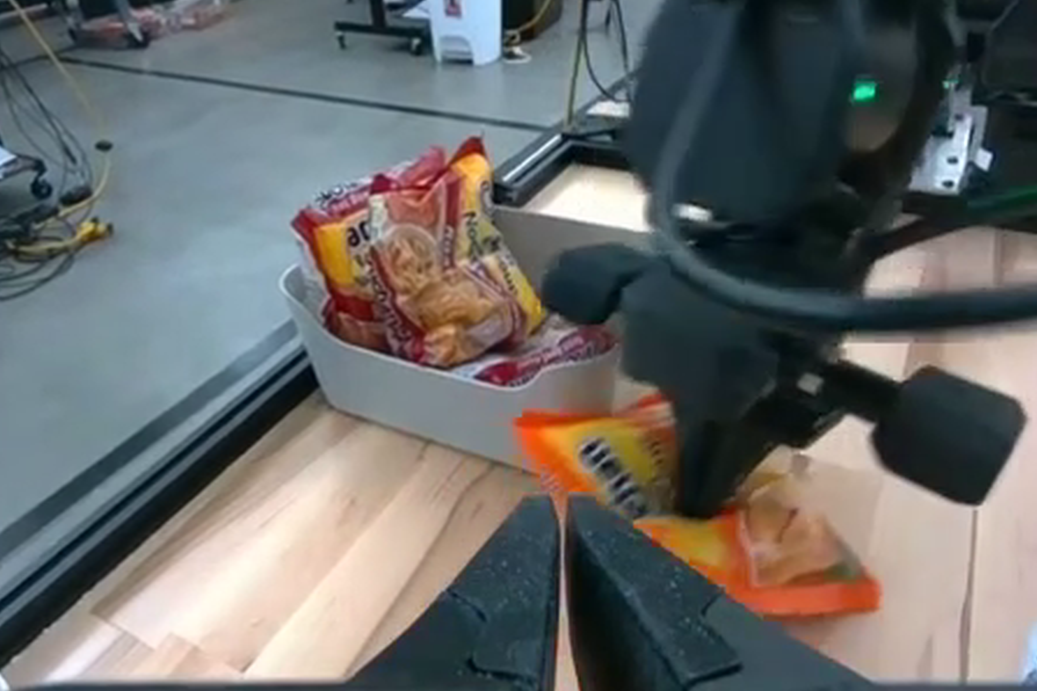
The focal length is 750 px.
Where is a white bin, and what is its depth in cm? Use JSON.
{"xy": [467, 31], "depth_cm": 423.4}
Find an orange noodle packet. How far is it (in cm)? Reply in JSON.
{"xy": [766, 550], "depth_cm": 31.2}
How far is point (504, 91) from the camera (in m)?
3.811
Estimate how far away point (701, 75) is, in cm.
19.9
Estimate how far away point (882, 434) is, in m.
0.260
